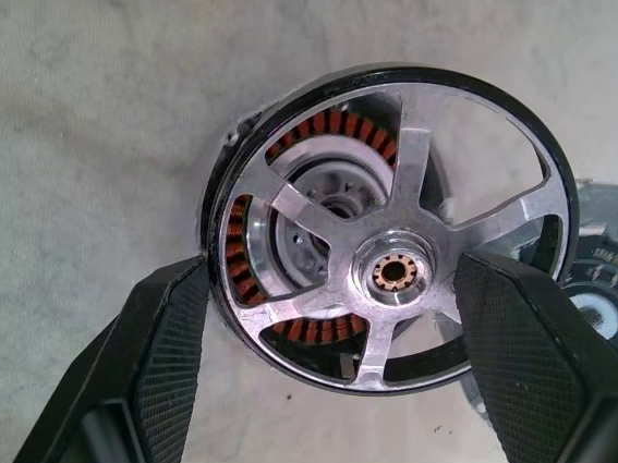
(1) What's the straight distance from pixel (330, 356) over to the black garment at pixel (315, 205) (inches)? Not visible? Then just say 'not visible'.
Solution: not visible
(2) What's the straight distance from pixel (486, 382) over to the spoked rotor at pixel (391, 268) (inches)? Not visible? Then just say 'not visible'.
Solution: 1.2
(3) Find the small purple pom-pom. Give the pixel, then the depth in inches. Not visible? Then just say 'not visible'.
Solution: not visible
